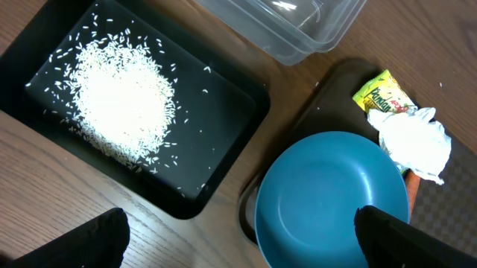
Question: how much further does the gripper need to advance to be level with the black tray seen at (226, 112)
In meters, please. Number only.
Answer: 0.234

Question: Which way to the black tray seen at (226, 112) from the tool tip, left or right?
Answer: left

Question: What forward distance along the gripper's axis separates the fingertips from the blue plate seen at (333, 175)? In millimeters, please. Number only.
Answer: 210

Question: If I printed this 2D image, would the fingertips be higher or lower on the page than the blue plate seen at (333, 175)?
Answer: lower

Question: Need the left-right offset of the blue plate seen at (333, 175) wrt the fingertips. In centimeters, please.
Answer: right: 13.2

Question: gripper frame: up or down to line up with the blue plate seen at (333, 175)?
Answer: down

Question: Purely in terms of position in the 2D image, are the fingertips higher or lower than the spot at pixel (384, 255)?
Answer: higher

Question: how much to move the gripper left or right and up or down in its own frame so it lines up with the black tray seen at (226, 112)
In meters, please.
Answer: left: 0.019, then down: 0.044

